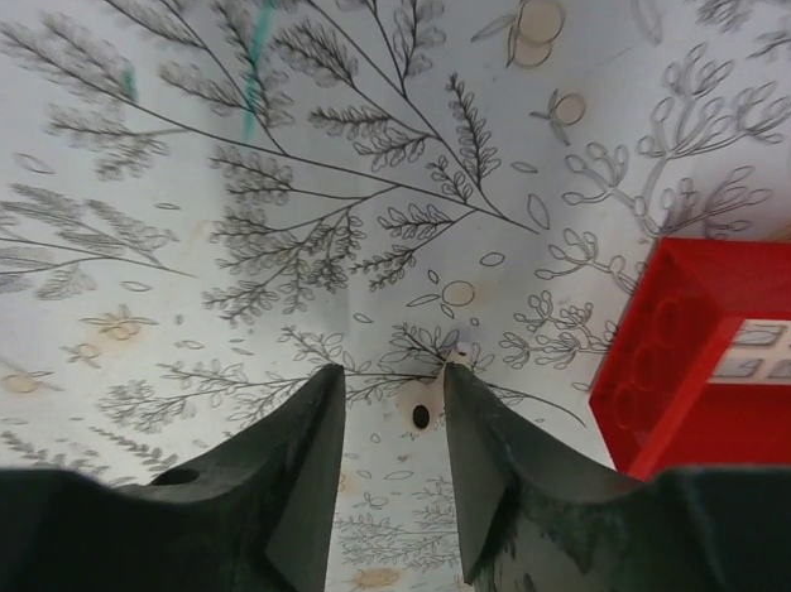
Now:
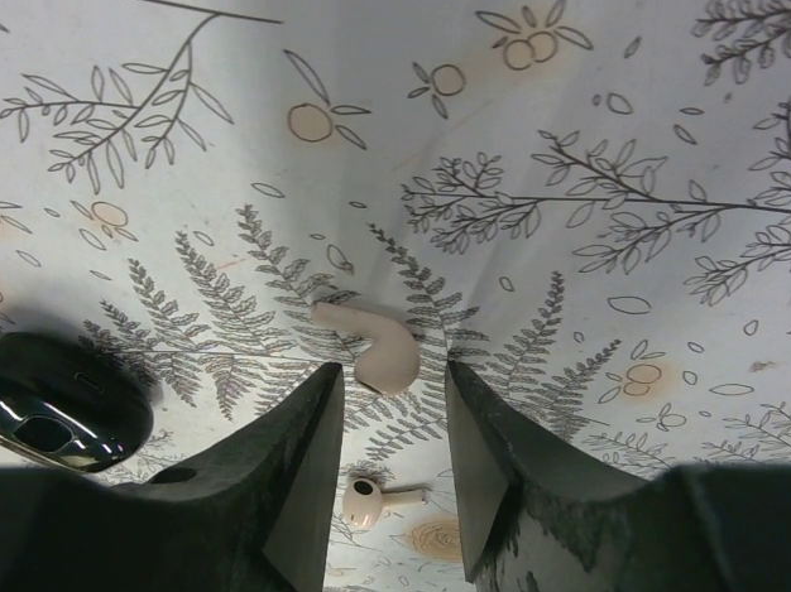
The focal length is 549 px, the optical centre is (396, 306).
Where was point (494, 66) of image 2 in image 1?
[108, 340]
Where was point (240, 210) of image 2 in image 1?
[2, 435]
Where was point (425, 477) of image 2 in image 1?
hidden
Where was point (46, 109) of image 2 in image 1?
out of view
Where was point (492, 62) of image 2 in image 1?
[105, 339]
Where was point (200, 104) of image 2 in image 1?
out of view
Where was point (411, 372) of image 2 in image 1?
hidden
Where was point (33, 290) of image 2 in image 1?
out of view
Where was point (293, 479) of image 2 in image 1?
on the gripper
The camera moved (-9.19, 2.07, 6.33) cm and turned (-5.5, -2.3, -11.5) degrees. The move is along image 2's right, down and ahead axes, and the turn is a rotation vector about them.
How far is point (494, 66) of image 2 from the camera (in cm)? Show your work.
Same point in image 1: (108, 340)
Lens distortion: small
With the camera's turn undone = (108, 340) rotated by (5.5, 2.3, 11.5) degrees = (139, 232)
Parallax in x = 139 - 494 = -355 px
Pixels from centre = 139 - 396 = -257 px
Depth = (focal length * move right - pixels from centre * move ahead) / parallax = (549 * (-9.19) - (-257) * 6.33) / (-355) = (-5045.31 - (-1626.81)) / (-355) = -3418.5 / (-355) = 9.6 cm
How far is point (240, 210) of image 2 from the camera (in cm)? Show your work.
Same point in image 1: (2, 435)
Lens distortion: small
With the camera's turn undone = (2, 435) rotated by (5.5, 2.3, 11.5) degrees = (27, 303)
Parallax in x = 27 - 240 = -213 px
Pixels from centre = 27 - 396 = -369 px
Depth = (focal length * move right - pixels from centre * move ahead) / parallax = (549 * (-9.19) - (-369) * 6.33) / (-213) = (-5045.31 - (-2335.77)) / (-213) = -2709.54 / (-213) = 12.7 cm
